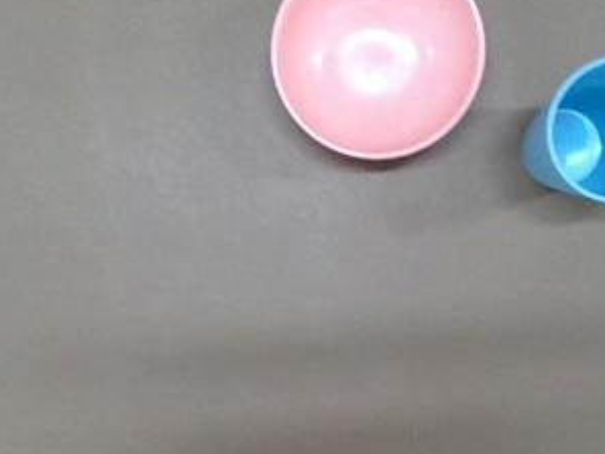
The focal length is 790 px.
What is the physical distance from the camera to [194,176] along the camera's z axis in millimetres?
573

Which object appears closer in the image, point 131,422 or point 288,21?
point 288,21

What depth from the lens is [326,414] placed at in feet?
1.870

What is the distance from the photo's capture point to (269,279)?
572 mm

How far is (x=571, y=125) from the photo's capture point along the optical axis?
1.860 feet

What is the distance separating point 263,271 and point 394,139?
0.130 meters

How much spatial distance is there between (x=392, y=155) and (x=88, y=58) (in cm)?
23.2

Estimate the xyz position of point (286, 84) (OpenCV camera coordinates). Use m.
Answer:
(-0.011, -0.093, 0.532)

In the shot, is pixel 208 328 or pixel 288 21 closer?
pixel 288 21

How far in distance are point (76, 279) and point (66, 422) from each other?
108mm

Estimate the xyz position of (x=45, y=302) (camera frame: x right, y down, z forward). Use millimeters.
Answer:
(-190, 56, 572)

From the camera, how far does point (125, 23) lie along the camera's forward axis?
57.5 cm

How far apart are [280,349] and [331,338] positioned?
0.038 metres

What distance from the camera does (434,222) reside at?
572 mm

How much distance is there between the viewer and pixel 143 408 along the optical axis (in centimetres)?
57.1

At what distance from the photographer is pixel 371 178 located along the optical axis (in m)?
0.572

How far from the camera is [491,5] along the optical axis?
1.881 ft

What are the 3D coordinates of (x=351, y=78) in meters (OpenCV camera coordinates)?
(0.033, -0.101, 0.562)

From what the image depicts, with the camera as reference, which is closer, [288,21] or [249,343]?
[288,21]

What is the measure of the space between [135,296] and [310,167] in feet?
0.517

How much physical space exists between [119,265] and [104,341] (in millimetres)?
57
